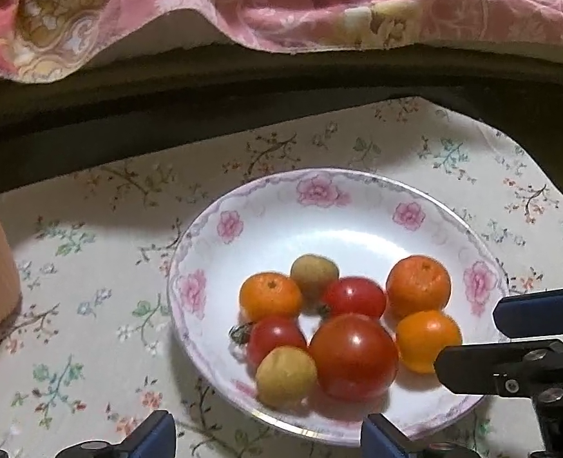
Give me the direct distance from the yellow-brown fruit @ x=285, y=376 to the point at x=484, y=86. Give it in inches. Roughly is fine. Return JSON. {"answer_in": 14}
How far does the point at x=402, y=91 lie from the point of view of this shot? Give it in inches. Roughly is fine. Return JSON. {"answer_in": 15}
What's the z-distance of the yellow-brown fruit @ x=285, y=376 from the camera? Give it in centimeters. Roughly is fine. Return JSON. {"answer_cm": 19}
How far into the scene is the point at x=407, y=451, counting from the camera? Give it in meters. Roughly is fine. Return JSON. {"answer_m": 0.10}
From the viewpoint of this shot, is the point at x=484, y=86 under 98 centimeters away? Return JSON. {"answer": true}
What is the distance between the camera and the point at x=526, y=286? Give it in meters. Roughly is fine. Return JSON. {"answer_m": 0.29}
